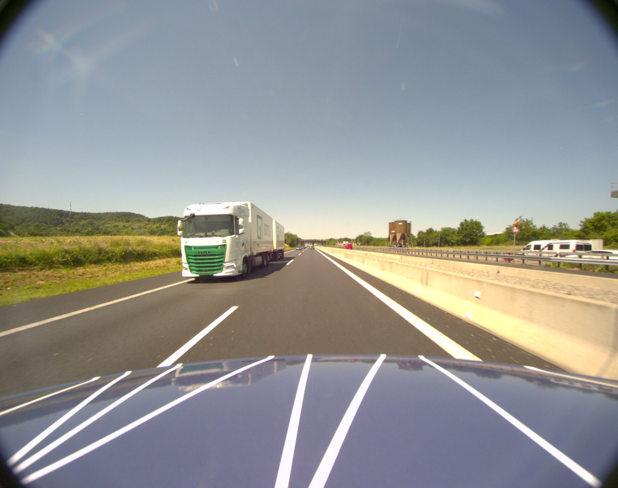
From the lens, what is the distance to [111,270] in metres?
14.1

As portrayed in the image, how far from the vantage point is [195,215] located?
9.55m

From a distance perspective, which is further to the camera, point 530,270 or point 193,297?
point 530,270

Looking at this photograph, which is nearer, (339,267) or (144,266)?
(339,267)

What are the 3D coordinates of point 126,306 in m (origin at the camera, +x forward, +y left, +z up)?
(6.50, 5.52, -1.79)

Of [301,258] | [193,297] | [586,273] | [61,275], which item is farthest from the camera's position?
[301,258]

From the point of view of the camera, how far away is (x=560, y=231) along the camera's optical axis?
2663 inches

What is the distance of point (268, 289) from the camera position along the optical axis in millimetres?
8165

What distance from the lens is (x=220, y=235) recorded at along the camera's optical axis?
937 cm

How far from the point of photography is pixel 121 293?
27.4ft

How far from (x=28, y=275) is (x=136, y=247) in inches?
319

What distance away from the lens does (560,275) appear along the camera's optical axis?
12.5 m

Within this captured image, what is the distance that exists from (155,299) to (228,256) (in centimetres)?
298

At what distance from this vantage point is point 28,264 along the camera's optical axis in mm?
10819

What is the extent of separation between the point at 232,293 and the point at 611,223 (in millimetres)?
88663

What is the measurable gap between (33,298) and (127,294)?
340 cm

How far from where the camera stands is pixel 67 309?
6.33 metres

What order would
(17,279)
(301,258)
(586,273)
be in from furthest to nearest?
(301,258)
(586,273)
(17,279)

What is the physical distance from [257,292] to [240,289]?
957mm

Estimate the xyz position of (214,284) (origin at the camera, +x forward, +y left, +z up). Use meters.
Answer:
(9.82, 4.32, -1.72)

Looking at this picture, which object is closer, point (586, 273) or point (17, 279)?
point (17, 279)

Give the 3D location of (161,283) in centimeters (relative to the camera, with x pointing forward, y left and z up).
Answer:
(1028, 703, -178)

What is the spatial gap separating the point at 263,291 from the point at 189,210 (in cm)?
529
